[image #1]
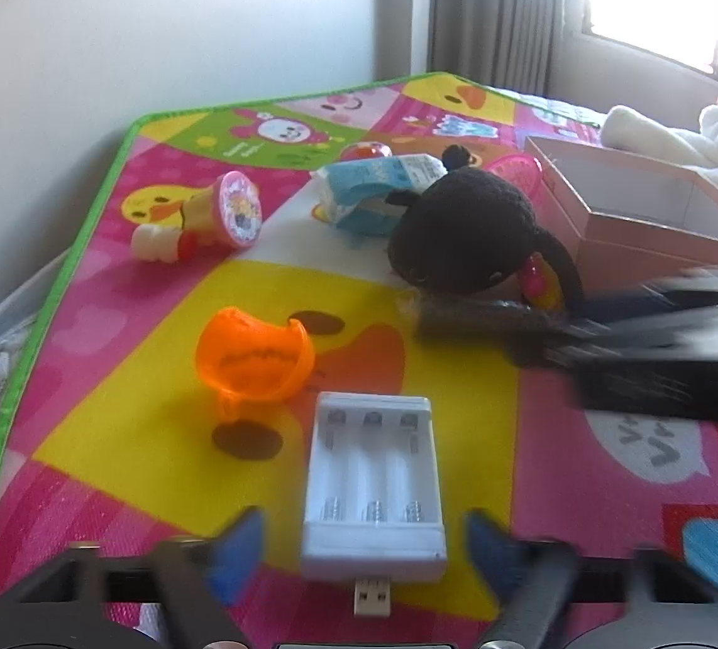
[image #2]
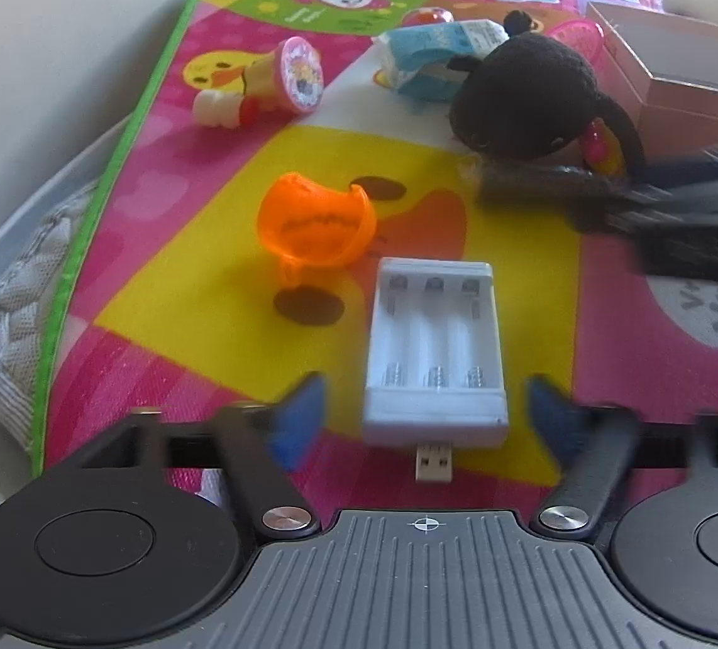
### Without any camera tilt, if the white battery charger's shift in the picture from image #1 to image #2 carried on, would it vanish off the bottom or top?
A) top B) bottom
A) top

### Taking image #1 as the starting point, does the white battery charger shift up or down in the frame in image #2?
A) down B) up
B) up

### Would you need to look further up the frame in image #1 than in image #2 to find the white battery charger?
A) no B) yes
A) no

